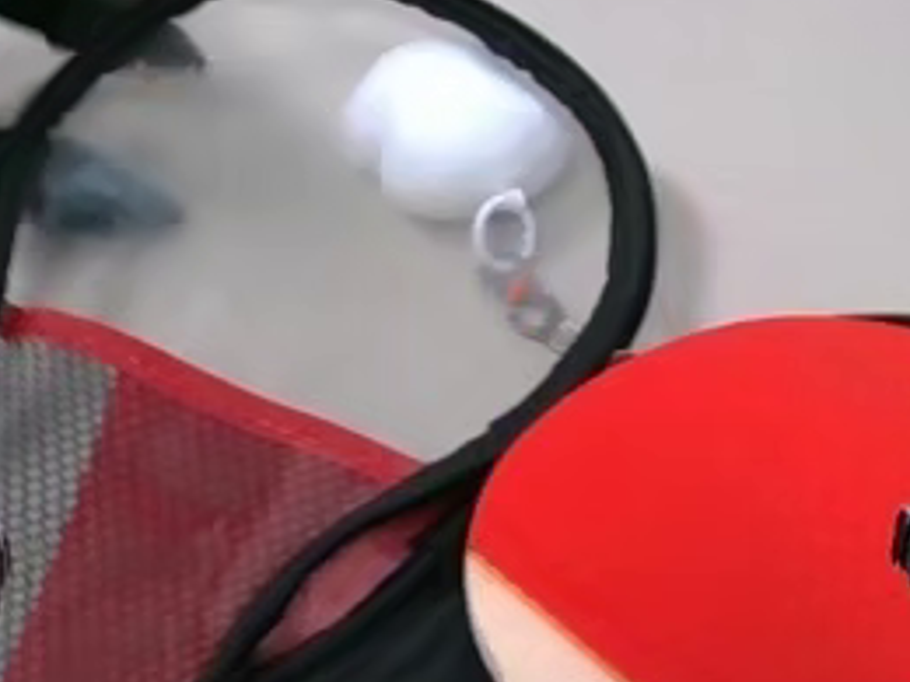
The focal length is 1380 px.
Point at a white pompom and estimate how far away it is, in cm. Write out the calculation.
Pixel: (446, 124)
Edges: (373, 67), (510, 187)
Apparent size = sqrt((510 - 373)**2 + (187 - 67)**2) = 182 px
True size ~ 5.7 cm
Distance from the camera = focal length * true size / apparent size = 1380 * 5.7 / 182 = 43.2 cm
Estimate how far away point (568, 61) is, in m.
0.435
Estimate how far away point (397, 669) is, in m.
0.287
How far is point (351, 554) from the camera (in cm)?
30.9
